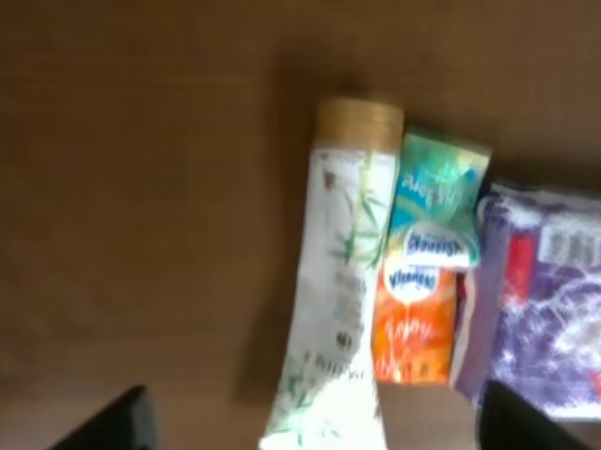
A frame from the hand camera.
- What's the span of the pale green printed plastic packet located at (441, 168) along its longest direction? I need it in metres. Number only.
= 0.068
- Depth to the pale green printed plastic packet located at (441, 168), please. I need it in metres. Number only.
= 0.278
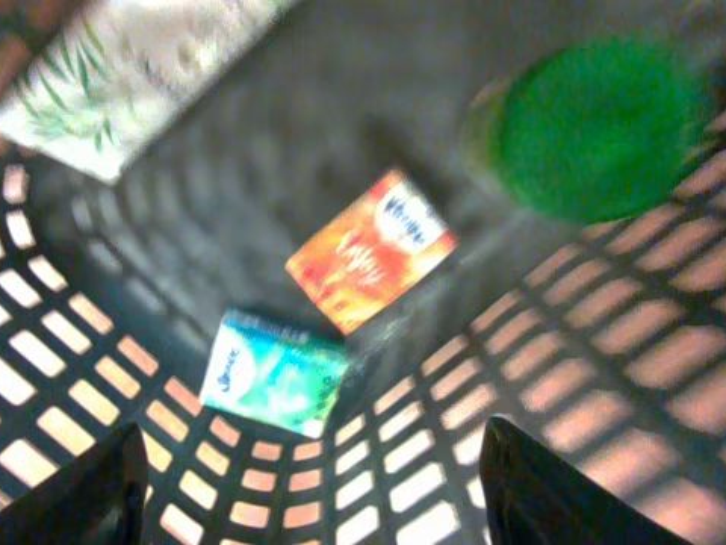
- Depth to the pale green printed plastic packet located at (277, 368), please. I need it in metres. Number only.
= 0.269
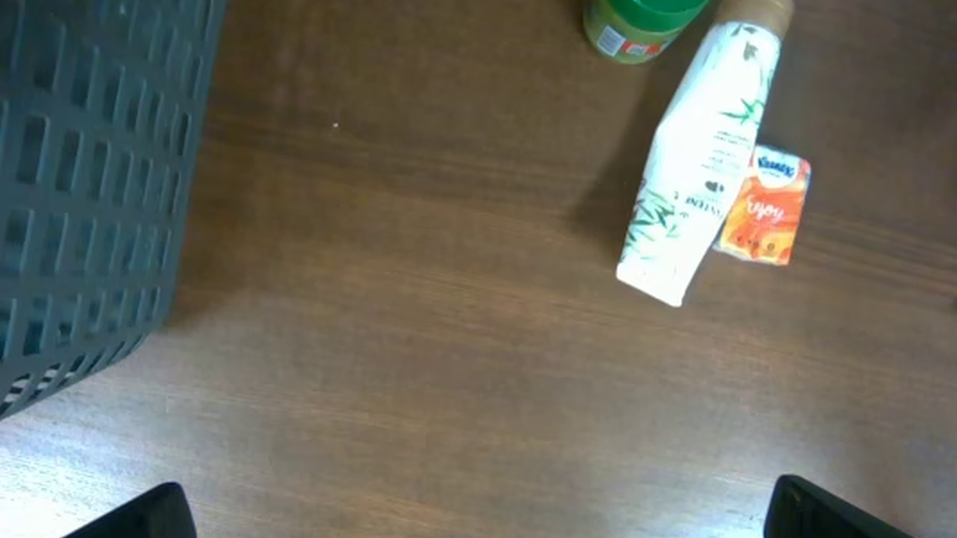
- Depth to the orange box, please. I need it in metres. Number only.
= 0.400
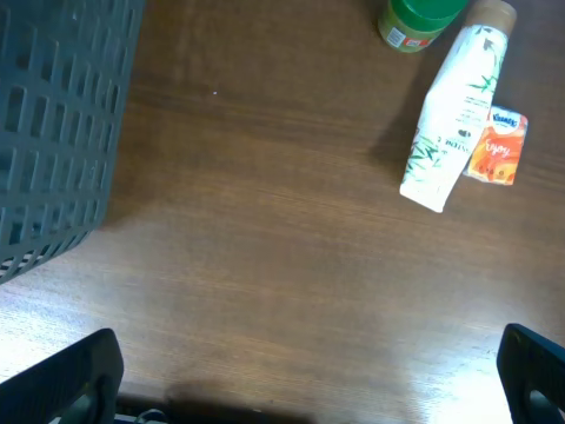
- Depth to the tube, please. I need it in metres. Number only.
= 0.389
